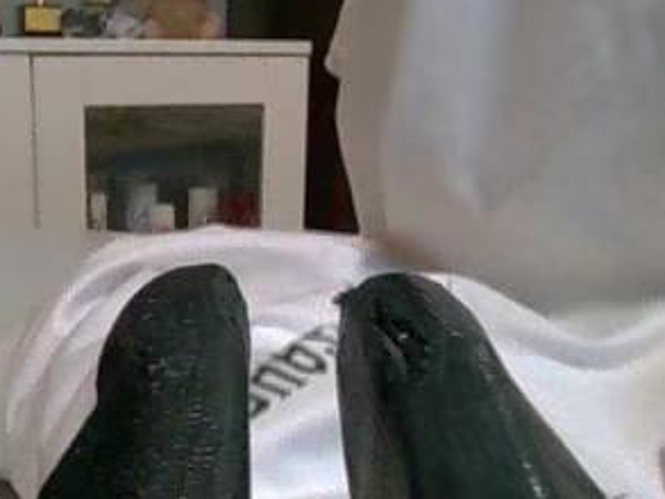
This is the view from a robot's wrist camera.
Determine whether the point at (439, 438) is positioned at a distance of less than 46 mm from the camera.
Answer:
No.
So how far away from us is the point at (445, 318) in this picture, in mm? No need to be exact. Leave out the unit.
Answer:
83
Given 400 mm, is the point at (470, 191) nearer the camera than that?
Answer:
Yes.
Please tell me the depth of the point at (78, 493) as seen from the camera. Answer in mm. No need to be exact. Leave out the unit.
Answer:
64
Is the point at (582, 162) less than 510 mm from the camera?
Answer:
Yes.
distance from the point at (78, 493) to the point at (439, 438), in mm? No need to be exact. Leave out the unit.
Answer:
27
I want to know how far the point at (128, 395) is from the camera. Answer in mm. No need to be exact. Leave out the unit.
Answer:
71
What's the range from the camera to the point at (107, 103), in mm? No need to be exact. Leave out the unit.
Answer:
1114
